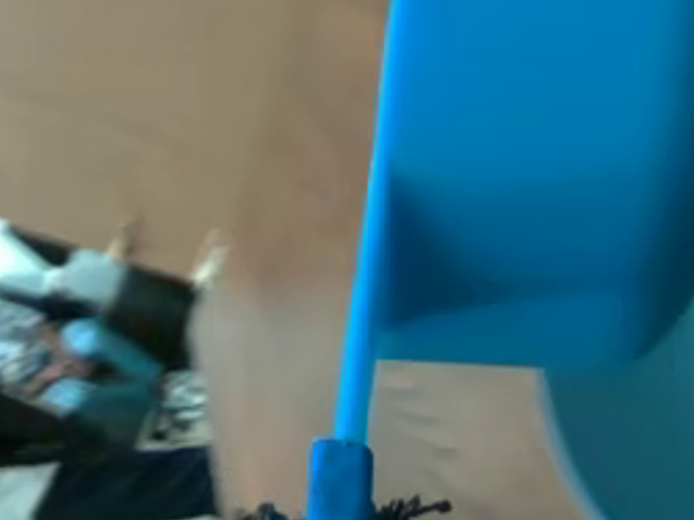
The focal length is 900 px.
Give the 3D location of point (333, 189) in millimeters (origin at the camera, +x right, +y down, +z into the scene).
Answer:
(-11, -60, 762)

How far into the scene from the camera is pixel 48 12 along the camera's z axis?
0.85 meters

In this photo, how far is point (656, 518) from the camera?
222mm

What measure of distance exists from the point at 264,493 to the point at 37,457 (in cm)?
39.0

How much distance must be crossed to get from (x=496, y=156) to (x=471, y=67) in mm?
11

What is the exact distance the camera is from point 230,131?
0.98m

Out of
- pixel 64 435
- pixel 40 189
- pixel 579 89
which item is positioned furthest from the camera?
pixel 40 189

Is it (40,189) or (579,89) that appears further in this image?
(40,189)

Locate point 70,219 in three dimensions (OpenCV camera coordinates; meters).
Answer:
(-0.297, -0.044, 0.968)

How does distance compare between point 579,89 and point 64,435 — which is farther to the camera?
point 64,435

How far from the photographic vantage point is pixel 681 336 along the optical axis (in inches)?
10.76

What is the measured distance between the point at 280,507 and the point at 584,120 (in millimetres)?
591

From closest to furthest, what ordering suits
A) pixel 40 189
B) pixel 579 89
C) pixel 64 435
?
pixel 579 89
pixel 64 435
pixel 40 189

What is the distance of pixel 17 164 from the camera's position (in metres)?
0.91

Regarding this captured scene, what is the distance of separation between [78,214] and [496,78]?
35.98 inches

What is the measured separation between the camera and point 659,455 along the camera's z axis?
244 millimetres

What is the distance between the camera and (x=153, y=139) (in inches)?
37.57

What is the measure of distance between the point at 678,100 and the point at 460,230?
0.03 meters

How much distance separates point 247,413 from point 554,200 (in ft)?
2.33

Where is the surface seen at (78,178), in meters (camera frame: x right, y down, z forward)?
(-0.281, -0.087, 0.946)

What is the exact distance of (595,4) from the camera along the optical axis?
108 mm

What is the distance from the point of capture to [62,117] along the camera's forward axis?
35.57 inches
